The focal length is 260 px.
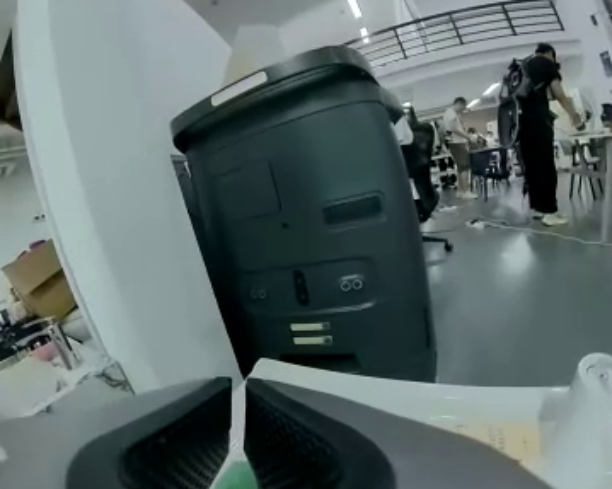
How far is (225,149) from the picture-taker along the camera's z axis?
572mm

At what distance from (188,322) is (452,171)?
17.206 ft

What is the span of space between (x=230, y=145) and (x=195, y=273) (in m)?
0.319

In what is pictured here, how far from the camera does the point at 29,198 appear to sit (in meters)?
2.343

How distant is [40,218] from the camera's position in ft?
8.117

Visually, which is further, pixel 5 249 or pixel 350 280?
pixel 5 249

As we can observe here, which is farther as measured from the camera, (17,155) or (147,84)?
(17,155)

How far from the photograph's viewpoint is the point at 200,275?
0.593 meters

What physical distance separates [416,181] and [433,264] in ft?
2.216

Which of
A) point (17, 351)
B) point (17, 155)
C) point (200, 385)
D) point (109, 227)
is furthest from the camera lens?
point (17, 155)

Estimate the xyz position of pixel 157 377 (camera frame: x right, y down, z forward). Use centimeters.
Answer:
(-29.0, 27.5, 42.6)

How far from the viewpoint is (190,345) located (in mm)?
525

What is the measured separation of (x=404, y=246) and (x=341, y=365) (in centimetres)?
33.6

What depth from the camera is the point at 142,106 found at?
47.8cm

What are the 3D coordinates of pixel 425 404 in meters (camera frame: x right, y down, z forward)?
(0.161, 0.198, 0.296)

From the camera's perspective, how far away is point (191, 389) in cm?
8.7

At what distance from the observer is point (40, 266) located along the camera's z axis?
0.976 metres

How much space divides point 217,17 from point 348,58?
20.036 ft

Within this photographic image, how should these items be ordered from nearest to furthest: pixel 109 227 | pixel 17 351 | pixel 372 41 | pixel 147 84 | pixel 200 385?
pixel 200 385 < pixel 109 227 < pixel 147 84 < pixel 17 351 < pixel 372 41

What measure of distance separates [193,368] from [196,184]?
475 millimetres

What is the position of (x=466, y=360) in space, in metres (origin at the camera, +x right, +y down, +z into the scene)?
(0.756, 0.508, 1.087)

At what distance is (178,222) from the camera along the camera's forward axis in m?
0.547

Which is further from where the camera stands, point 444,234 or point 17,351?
point 444,234
